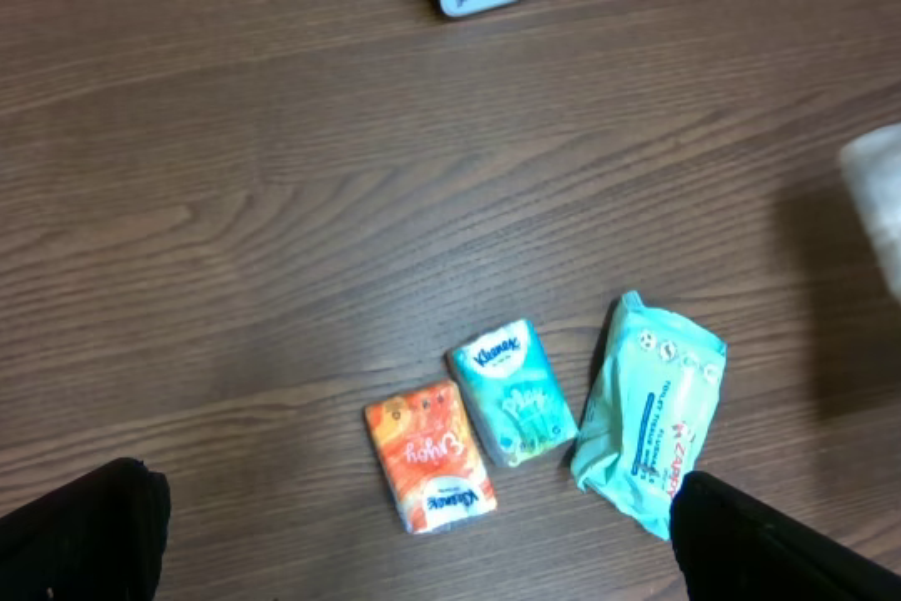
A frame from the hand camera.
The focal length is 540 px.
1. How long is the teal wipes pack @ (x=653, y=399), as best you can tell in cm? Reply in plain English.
Roughly 11.9 cm at its longest.
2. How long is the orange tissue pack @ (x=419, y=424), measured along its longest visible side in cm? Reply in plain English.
Approximately 7.2 cm.
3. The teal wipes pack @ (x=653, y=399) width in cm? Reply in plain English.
Approximately 7.0 cm.
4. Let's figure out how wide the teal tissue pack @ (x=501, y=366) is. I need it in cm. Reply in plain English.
5.1 cm, roughly.
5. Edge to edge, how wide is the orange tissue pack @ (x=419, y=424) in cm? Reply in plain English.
Roughly 5.1 cm.
